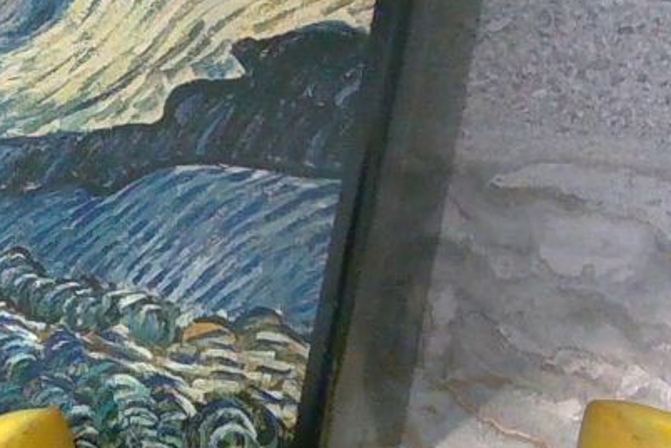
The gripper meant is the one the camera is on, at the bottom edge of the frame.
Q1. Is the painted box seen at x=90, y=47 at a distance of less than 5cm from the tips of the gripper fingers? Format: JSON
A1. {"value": false}

